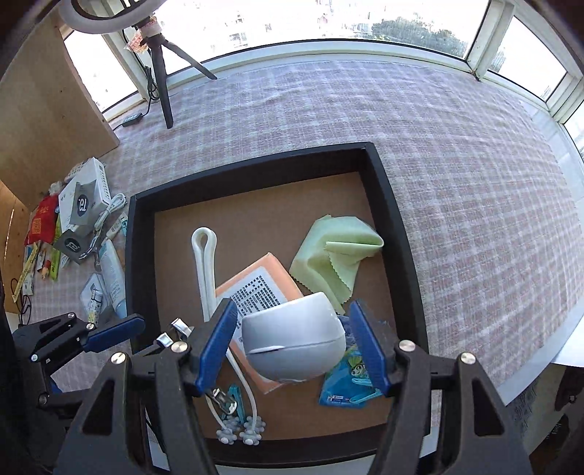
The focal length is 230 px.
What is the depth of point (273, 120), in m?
0.311
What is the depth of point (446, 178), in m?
0.267
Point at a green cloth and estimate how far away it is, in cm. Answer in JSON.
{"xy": [325, 264], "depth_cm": 22.8}
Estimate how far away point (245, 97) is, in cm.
33.3
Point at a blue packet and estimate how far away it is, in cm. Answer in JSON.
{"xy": [347, 386], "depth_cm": 20.3}
